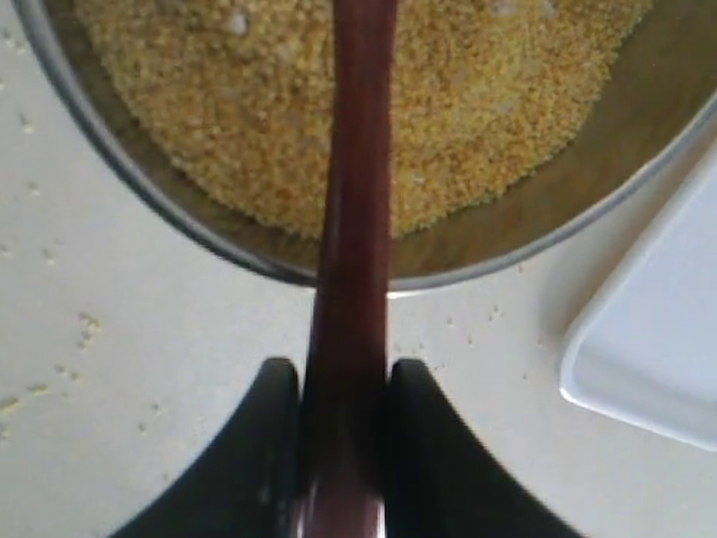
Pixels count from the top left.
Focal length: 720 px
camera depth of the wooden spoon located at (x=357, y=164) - 4.1in.
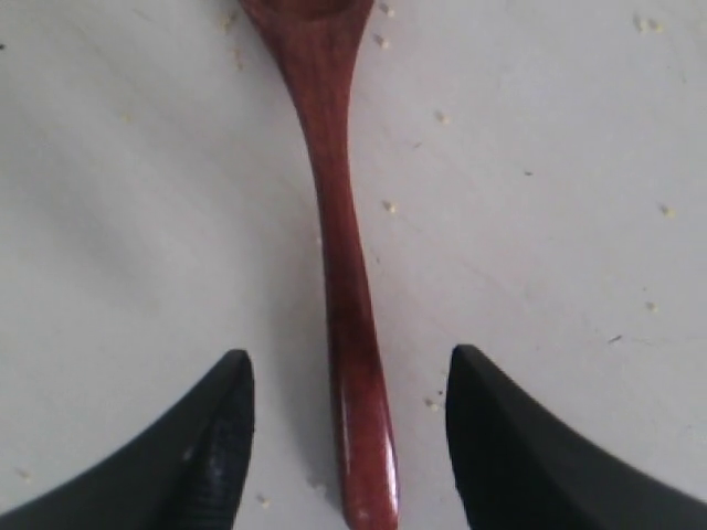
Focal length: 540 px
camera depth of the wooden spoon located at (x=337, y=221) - 5.3in.
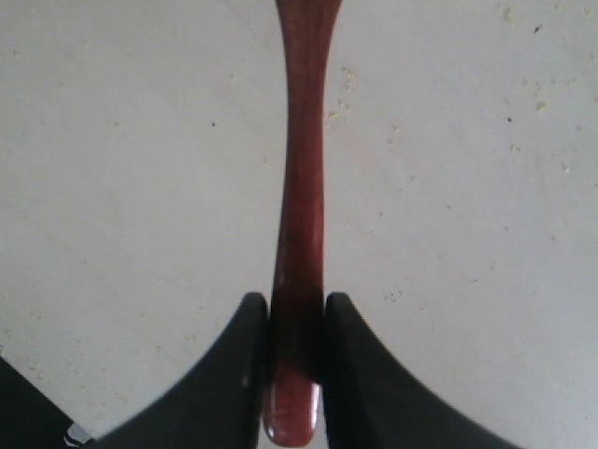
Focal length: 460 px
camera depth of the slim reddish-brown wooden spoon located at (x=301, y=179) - 4.2in.
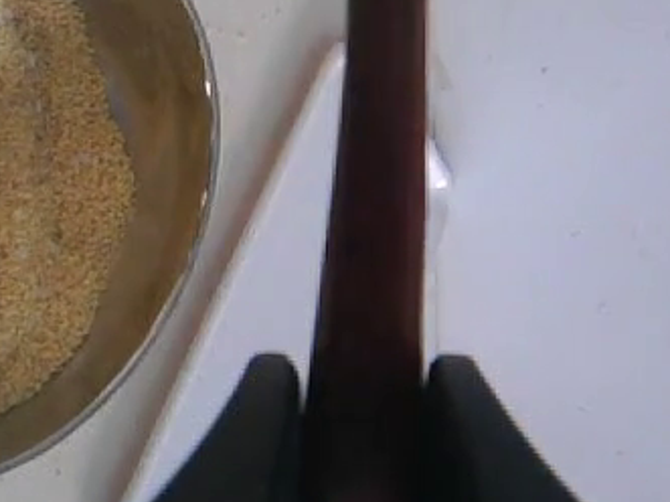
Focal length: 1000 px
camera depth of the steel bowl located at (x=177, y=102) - 11.1in.
